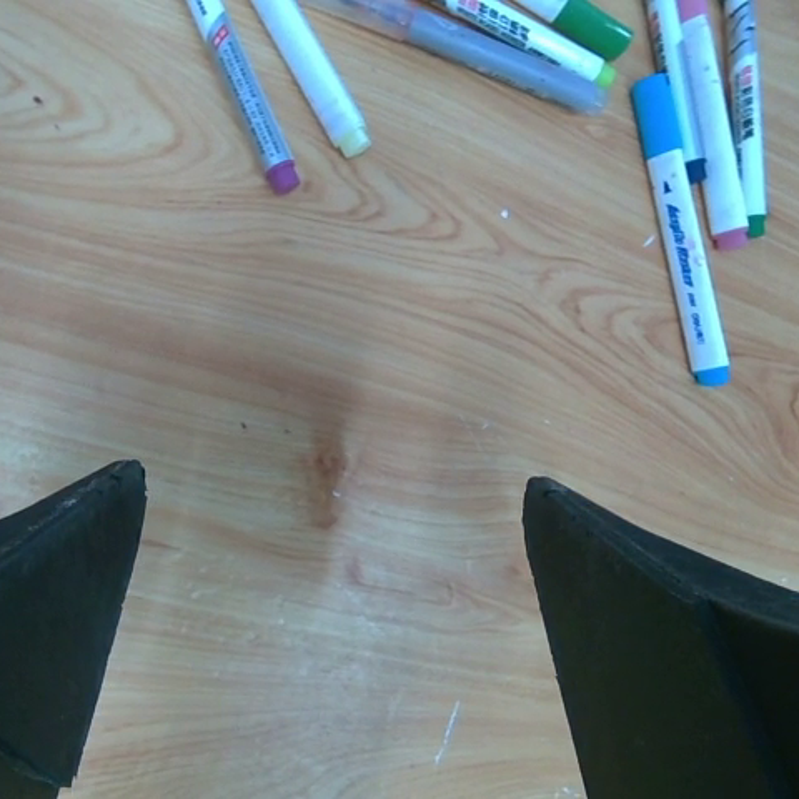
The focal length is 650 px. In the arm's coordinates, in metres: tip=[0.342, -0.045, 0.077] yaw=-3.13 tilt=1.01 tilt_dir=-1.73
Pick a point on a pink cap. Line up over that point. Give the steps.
Pink cap: pixel (282, 175)
Going straight down, the gripper lands at: (280, 484)
Offset right in the image ≈ -0.005 m
Offset up in the image ≈ 0.098 m
Image right, in the arm's axes = (cos(yaw), sin(yaw)) = (cos(-3.13), sin(-3.13)) = (-1.000, -0.012)
Image up, in the arm's axes = (-sin(yaw), cos(yaw)) = (0.012, -1.000)
Move = offset right · image right + offset up · image up = -0.005 · (-1.000, -0.012) + 0.098 · (0.012, -1.000) = (0.006, -0.098) m
New position = tip + move = (0.342, -0.045) + (0.006, -0.098) = (0.348, -0.143) m
Length of the move = √(0.006² + (-0.098)²) = 0.098 m
Already lined up (within 0.02 m)? 0.098 ≥ 0.02, so no
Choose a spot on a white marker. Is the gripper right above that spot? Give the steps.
White marker: pixel (726, 203)
Going straight down, the gripper lands at: (280, 484)
Offset right in the image ≈ 0.173 m
Offset up in the image ≈ 0.114 m
Image right, in the arm's axes = (cos(yaw), sin(yaw)) = (cos(-3.13), sin(-3.13)) = (-1.000, -0.012)
Image up, in the arm's axes = (-sin(yaw), cos(yaw)) = (0.012, -1.000)
Move = offset right · image right + offset up · image up = 0.173 · (-1.000, -0.012) + 0.114 · (0.012, -1.000) = (-0.172, -0.116) m
New position = tip + move = (0.342, -0.045) + (-0.172, -0.116) = (0.170, -0.161) m
Length of the move = √((-0.172)² + (-0.116)²) = 0.207 m
Lined up (within 0.02 m)? 0.207 ≥ 0.02, so no
